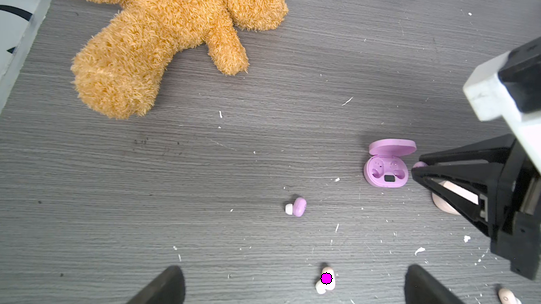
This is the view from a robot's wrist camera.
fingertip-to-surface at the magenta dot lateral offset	4.2 centimeters right
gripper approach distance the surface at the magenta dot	10.8 centimeters
